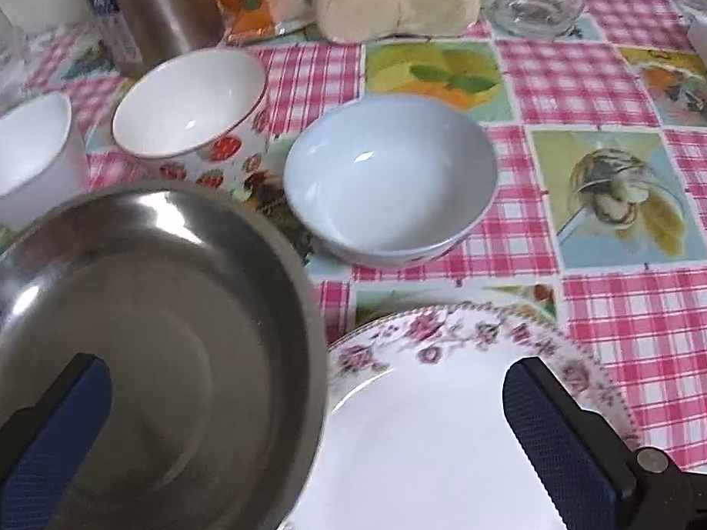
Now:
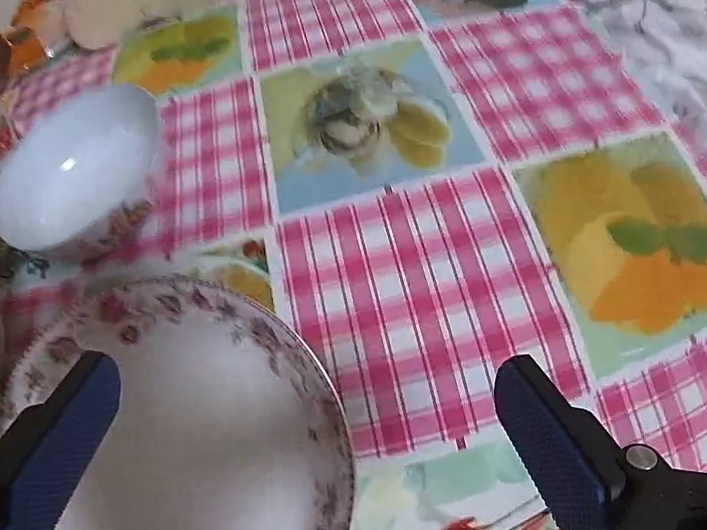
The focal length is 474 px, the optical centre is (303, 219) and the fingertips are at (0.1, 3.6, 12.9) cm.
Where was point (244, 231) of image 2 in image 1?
[533, 275]
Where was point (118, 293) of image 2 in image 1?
[440, 314]
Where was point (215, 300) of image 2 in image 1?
[538, 337]
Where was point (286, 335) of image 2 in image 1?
[602, 377]
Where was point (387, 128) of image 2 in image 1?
[641, 211]
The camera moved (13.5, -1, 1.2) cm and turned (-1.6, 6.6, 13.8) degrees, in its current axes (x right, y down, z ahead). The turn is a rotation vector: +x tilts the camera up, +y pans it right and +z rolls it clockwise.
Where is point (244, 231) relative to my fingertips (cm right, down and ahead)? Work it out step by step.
Match in image 1: (533, 275)
Lens distortion: too large to triangulate
Depth ≈ 24.7 cm
Right of the camera = (x − centre x) × depth / focal length = (244 − 303) × 24.7 / 474 = -3.1 cm
Down from the camera = (y − centre y) × depth / focal length = (231 − 219) × 24.7 / 474 = 0.6 cm
Offset = (right, down, depth) − fingertips = (-3.1, 0.6, 24.7) − (0.1, 3.6, 12.9) = (-3.2, -3.0, 11.8) cm
Is that point where the fingertips would close? no
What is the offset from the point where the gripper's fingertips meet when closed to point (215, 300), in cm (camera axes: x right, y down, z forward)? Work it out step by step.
Match in image 1: (538, 337)
Lens distortion: too large to triangulate
Depth ≈ 20.1 cm
Right of the camera = (x − centre x) × depth / focal length = (215 − 303) × 20.1 / 474 = -3.7 cm
Down from the camera = (y − centre y) × depth / focal length = (300 − 219) × 20.1 / 474 = 3.4 cm
Offset = (right, down, depth) − fingertips = (-3.7, 3.4, 20.1) − (0.1, 3.6, 12.9) = (-3.8, -0.2, 7.2) cm
Is that point where the fingertips would close? no
